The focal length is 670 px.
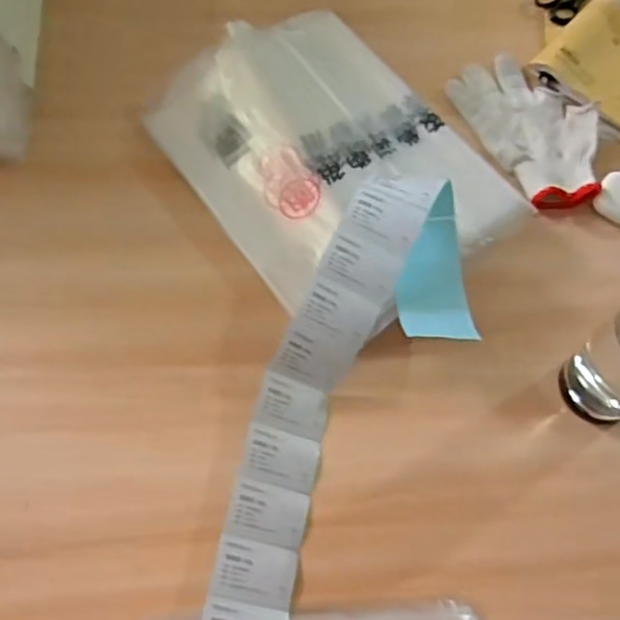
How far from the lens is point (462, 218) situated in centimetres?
58.4

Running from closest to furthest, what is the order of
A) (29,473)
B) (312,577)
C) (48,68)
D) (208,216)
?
1. (312,577)
2. (29,473)
3. (208,216)
4. (48,68)

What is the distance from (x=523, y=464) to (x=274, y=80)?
0.41 meters

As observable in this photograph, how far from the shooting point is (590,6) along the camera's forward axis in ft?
2.40

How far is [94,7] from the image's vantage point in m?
0.69

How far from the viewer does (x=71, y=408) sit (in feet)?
1.83

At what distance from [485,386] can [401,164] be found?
214 millimetres

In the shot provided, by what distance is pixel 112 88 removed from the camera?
670 mm

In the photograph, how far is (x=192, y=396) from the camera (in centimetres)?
55.1

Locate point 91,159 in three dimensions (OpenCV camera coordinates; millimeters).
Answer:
(-205, -141, 642)

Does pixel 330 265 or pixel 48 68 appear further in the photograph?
pixel 48 68

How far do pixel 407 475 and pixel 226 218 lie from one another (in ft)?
0.89

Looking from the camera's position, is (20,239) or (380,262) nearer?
(380,262)

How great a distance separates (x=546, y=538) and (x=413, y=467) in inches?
4.44

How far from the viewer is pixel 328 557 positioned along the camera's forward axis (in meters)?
0.49

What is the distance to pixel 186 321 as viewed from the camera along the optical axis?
0.58 metres

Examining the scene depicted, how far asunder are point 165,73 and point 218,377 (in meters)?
0.33

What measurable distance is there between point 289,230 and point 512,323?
8.30 inches

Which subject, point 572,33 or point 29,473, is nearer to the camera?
point 29,473

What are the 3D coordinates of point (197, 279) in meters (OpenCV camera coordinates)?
(-0.098, -0.026, 0.590)

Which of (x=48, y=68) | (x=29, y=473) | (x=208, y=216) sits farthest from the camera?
(x=48, y=68)

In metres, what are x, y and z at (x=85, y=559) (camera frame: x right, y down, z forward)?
(-0.168, 0.187, 0.500)

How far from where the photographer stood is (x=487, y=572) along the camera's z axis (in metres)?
0.49
